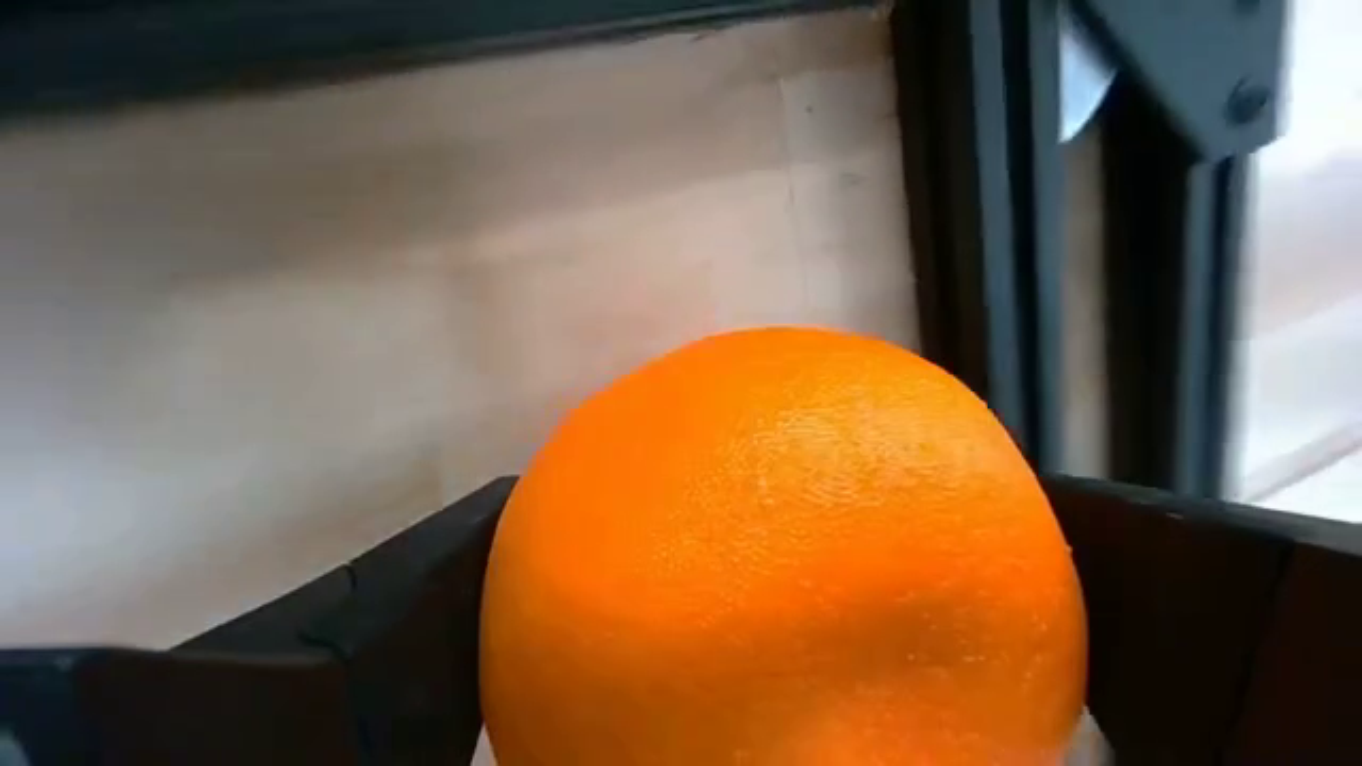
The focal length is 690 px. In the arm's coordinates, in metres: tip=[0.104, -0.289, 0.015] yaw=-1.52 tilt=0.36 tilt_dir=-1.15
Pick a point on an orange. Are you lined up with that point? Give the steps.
Orange: at (786, 556)
Going straight down, the gripper lands at: (761, 499)
Gap right in the image ≈ -0.014 m, ignoring height (the point only appears right of the landing spot because of the viewpoint)
Gap up in the image ≈ 0.010 m, ignoring height (the point only appears below the landing spot because of the viewpoint)
Image right, in the arm's axes = (cos(yaw), sin(yaw)) = (cos(-1.52), sin(-1.52)) = (0.051, -0.999)
Image up, in the arm's axes = (-sin(yaw), cos(yaw)) = (0.999, 0.051)
Move = gap right × image right + gap up × image up = -0.014 × (0.051, -0.999) + 0.010 × (0.999, 0.051) = (0.009, 0.014) m
Target = tip + move = (0.104, -0.289) + (0.009, 0.014) = (0.113, -0.275) m
Length of the move = √(0.009² + 0.014²) = 0.017 m
Lined up (within 0.02 m)? 0.017 < 0.02, so yes
